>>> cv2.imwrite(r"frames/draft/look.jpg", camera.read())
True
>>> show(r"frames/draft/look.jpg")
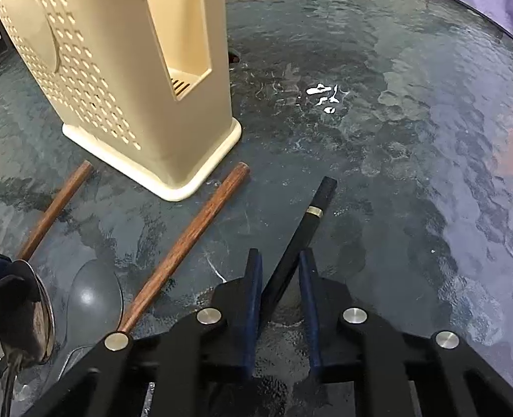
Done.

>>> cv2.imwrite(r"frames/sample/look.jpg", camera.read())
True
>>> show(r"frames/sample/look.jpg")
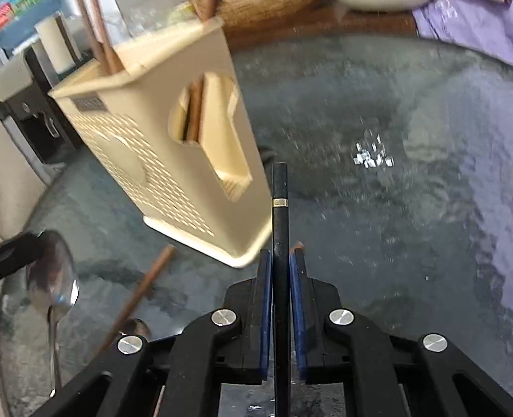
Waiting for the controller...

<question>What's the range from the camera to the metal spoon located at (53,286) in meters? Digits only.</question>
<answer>0.155</answer>
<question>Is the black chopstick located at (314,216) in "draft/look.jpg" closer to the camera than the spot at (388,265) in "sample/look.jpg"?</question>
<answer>yes</answer>
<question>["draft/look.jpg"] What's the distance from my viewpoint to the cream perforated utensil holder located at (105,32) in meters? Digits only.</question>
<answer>0.073</answer>
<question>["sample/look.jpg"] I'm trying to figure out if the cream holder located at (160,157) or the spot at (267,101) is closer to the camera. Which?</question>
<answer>cream holder located at (160,157)</answer>
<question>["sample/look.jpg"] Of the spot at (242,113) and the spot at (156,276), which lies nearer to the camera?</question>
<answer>spot at (242,113)</answer>
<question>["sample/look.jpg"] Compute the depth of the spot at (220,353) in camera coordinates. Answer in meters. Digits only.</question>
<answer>0.074</answer>
